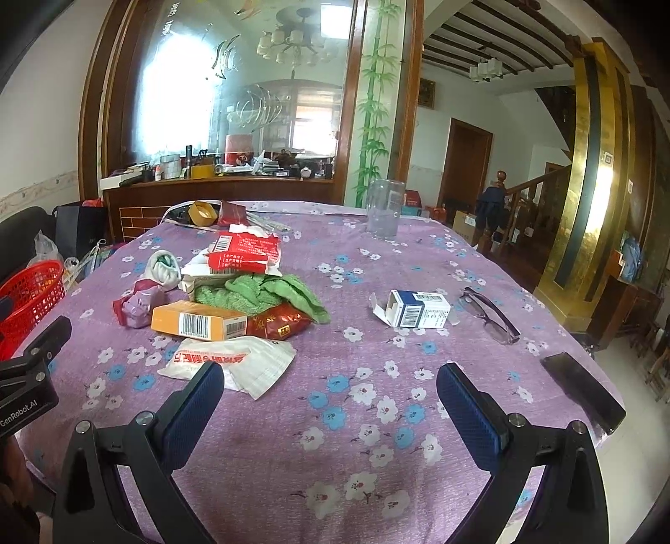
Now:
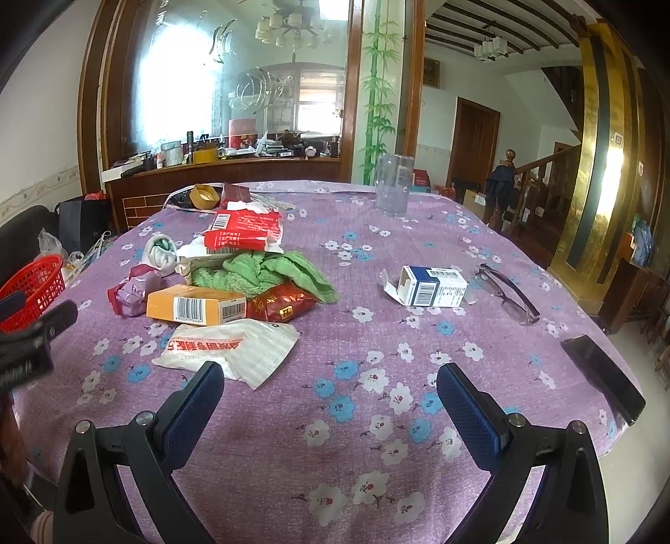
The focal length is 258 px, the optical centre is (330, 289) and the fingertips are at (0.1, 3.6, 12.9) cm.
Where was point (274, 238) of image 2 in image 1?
[273, 261]
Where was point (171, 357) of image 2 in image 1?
[176, 368]
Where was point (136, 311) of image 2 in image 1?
[141, 323]
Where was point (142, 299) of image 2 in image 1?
[147, 312]
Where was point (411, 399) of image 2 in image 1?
[396, 410]
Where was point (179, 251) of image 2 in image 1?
[184, 269]
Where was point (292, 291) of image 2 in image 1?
[290, 311]
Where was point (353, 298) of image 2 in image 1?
[344, 319]
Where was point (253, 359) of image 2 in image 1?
[256, 372]
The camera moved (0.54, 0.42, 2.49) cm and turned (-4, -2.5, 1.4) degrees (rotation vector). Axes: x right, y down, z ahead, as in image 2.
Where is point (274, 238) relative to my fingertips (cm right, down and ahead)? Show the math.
Match in image 1: (273, 261)
Lens distortion: small
Without the rotation = (273, 261) rotated by (4, 2.5, -1.4) degrees = (283, 244)
Shift in x = 283 - 274 = 9 px, too small to triangulate
Depth by eye ~ 26.4 cm
Right of the camera ~ -5.8 cm
Down from the camera ~ -5.4 cm
Offset = (right, down, depth) - fingertips = (-5.8, -5.4, 26.4) - (0.1, 3.6, 12.9) = (-5.9, -9.0, 13.5) cm
Would closing now pinch that exact spot? no
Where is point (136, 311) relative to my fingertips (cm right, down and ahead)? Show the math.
Match in image 1: (141, 323)
Lens distortion: large, but it mostly cancels out here
Without the rotation = (141, 323) rotated by (4, 2.5, -1.4) degrees = (160, 308)
Shift in x = 160 - 136 = 24 px
Pixels from centre = 160 - 330 = -170 px
Depth = (focal length * move right - pixels from centre * move ahead) / shift = (258 * 0.54 - (-170) * 2.49) / 24 = (139.32 - (-423.3)) / 24 = 562.62 / 24 = 23.4 cm
Right of the camera ~ -22.3 cm
Down from the camera ~ 2.5 cm
Offset = (right, down, depth) - fingertips = (-22.3, 2.5, 23.4) - (0.1, 3.6, 12.9) = (-22.4, -1.1, 10.5) cm
Would closing now pinch that exact spot? no
